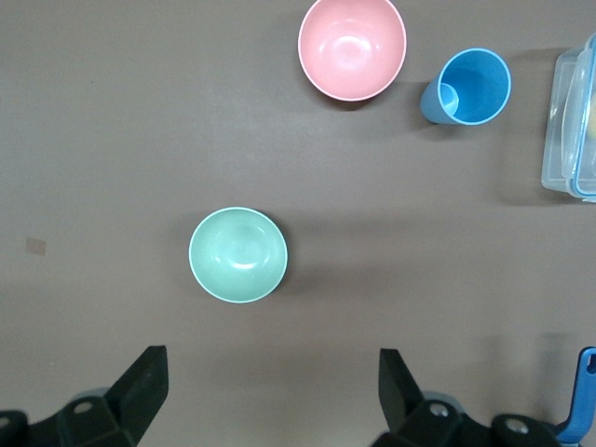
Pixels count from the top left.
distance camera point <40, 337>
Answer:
0.567 metres.
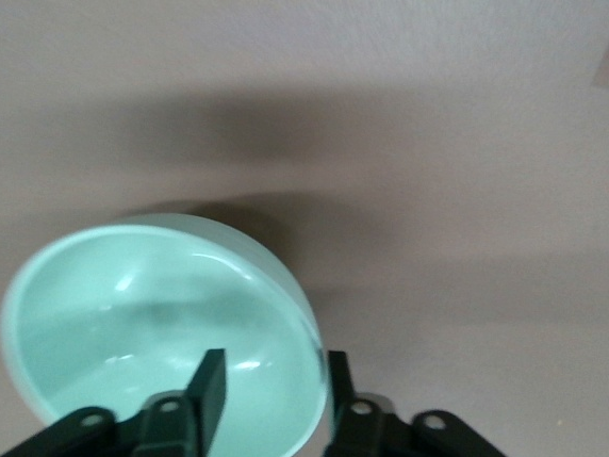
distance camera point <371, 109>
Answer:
0.171 metres.
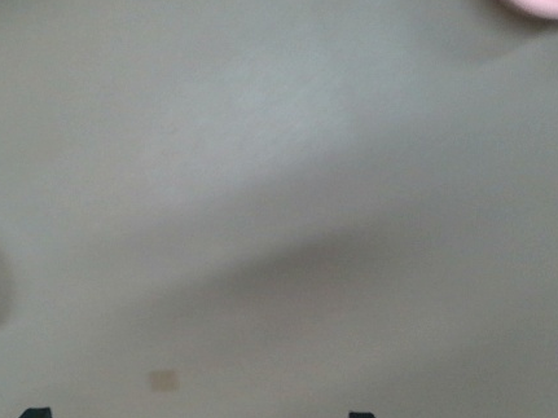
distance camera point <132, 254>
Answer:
0.498 metres.
